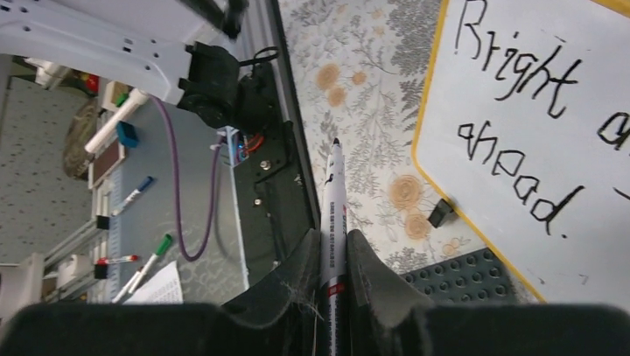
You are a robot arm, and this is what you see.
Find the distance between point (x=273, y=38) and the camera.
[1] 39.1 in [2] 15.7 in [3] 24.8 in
3
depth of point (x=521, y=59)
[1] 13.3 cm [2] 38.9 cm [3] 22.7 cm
3
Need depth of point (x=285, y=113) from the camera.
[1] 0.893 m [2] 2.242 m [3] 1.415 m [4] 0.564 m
4
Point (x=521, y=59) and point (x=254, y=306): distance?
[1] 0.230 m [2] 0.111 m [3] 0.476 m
1
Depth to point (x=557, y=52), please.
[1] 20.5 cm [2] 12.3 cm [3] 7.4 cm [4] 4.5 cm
1
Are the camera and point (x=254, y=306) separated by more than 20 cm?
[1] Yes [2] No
2
